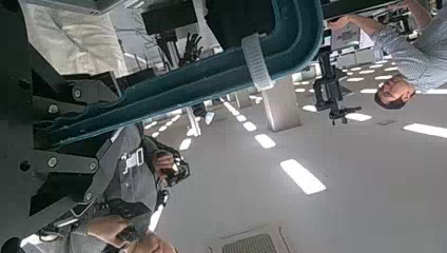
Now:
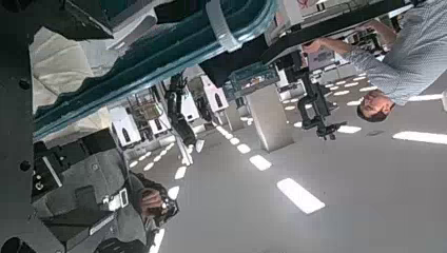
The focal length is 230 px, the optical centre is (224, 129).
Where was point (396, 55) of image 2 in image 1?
[429, 39]
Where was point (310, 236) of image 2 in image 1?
[308, 215]
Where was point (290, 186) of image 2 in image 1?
[293, 166]
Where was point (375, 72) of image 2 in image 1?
[404, 55]
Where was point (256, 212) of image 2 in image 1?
[257, 188]
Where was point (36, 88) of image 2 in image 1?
[58, 37]
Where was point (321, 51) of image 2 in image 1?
[346, 29]
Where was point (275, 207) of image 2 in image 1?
[277, 185]
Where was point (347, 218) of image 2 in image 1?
[346, 202]
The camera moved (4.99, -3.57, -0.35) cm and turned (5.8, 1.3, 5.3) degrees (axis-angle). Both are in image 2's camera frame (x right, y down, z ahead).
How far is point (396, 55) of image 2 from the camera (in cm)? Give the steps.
Same point in image 1: (429, 39)
Lens distortion: small
Corrected for the turn = (429, 39) rotated by (-5.8, -1.3, -5.3) degrees = (405, 49)
Disparity in x = 405 - 396 = 9 px, too small to triangulate
Estimated depth: about 142.4 cm
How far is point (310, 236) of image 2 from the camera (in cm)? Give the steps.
Same point in image 1: (308, 215)
Lens distortion: small
Corrected for the turn = (308, 215) rotated by (-5.8, -1.3, -5.3) degrees = (314, 233)
Disparity in x = 314 - 310 = 4 px, too small to triangulate
Estimated depth: about 250.1 cm
